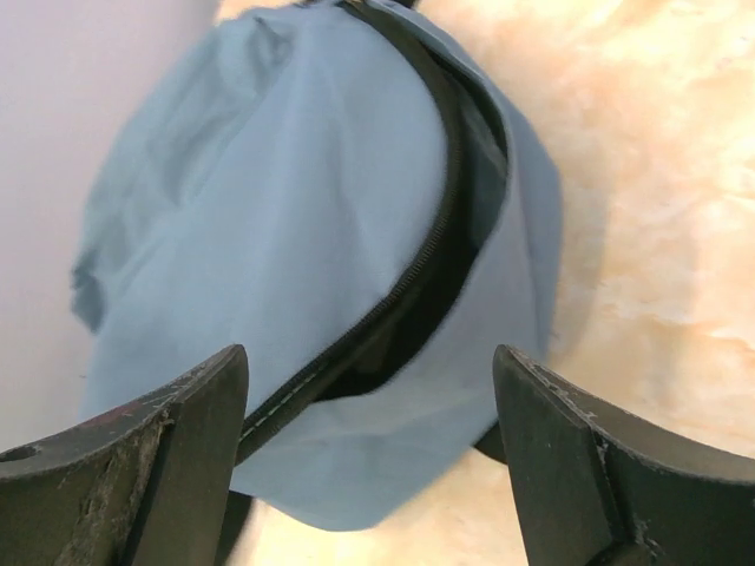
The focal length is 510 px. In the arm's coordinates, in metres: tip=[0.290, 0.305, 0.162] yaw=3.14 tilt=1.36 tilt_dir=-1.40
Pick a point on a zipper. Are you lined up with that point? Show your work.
Zipper: at (313, 380)
Where the gripper would land if it went straight down: (558, 424)
Error right in the image ≈ -0.054 m
Error up in the image ≈ 0.007 m
Image right, in the arm's axes = (cos(yaw), sin(yaw)) = (cos(3.14), sin(3.14)) = (-1.000, 0.002)
Image up, in the arm's axes = (-sin(yaw), cos(yaw)) = (-0.002, -1.000)
Move = error right · image right + error up · image up = -0.054 · (-1.000, 0.002) + 0.007 · (-0.002, -1.000) = (0.054, -0.007) m
Goal = tip + move = (0.290, 0.305) + (0.054, -0.007) = (0.344, 0.298) m
Distance to move = √(0.054² + (-0.007)²) = 0.054 m
Lined up (within 0.02 m)? 0.054 ≥ 0.02, so no
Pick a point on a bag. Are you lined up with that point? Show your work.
Bag: at (323, 218)
Where the gripper would land if it went straight down: (558, 424)
Error right in the image ≈ -0.054 m
Error up in the image ≈ 0.082 m
Image right, in the arm's axes = (cos(yaw), sin(yaw)) = (cos(3.14), sin(3.14)) = (-1.000, 0.002)
Image up, in the arm's axes = (-sin(yaw), cos(yaw)) = (-0.002, -1.000)
Move = error right · image right + error up · image up = -0.054 · (-1.000, 0.002) + 0.082 · (-0.002, -1.000) = (0.054, -0.082) m
Goal = tip + move = (0.290, 0.305) + (0.054, -0.082) = (0.344, 0.223) m
Distance to move = √(0.054² + (-0.082)²) = 0.098 m
Lined up (within 0.02 m)? 0.098 ≥ 0.02, so no
